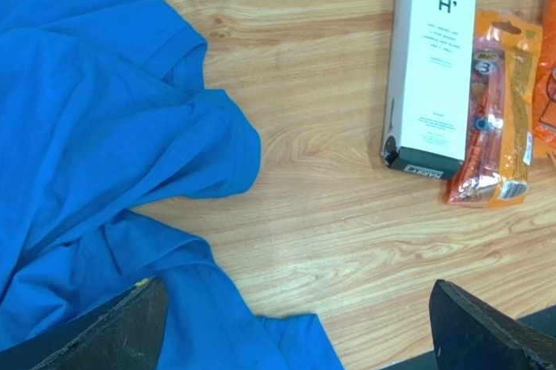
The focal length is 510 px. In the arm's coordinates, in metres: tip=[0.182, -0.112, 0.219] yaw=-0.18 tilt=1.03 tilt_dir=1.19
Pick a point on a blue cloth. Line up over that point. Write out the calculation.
Blue cloth: pixel (3, 174)
Going straight down, the gripper lands at: (208, 288)
Offset right in the picture ~ -0.123 m
Offset up in the picture ~ 0.065 m
Picture right, in the arm's axes = (cos(yaw), sin(yaw)) = (cos(-0.18), sin(-0.18)) = (0.984, -0.179)
Picture up, in the arm's axes = (-sin(yaw), cos(yaw)) = (0.179, 0.984)
Move = offset right * picture right + offset up * picture up = -0.123 * (0.984, -0.179) + 0.065 * (0.179, 0.984) = (-0.109, 0.086) m
New position = tip + move = (0.182, -0.112) + (-0.109, 0.086) = (0.073, -0.026) m
Distance to move = sqrt((-0.109)**2 + 0.086**2) = 0.139 m
Lined up before the move (within 0.02 m)? 0.139 >= 0.02, so no
